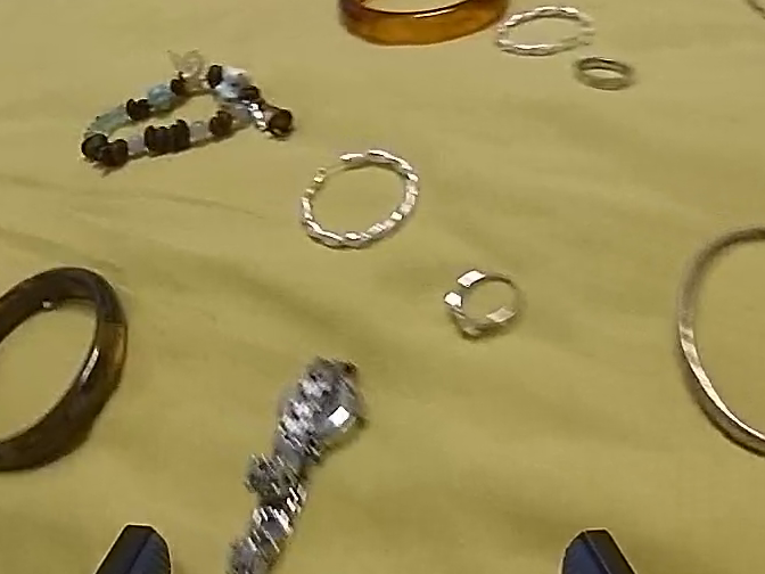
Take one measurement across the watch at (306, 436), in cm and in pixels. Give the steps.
Physical size: about 6.1 cm
Edge pixels: (226, 569), (351, 364)
Apparent size = sqrt((351 - 226)^2 + (569 - 364)^2) = 240 px
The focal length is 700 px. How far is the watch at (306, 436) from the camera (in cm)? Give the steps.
Depth = focal length * physical size / apparent size = 700 * 6.1 / 240 = 17.8 cm
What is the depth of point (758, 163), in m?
0.189
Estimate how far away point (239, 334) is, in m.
0.200
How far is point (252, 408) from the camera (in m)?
0.184
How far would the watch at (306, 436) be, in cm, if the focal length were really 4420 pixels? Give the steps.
Depth = focal length * physical size / apparent size = 4420 * 6.1 / 240 = 112.3 cm
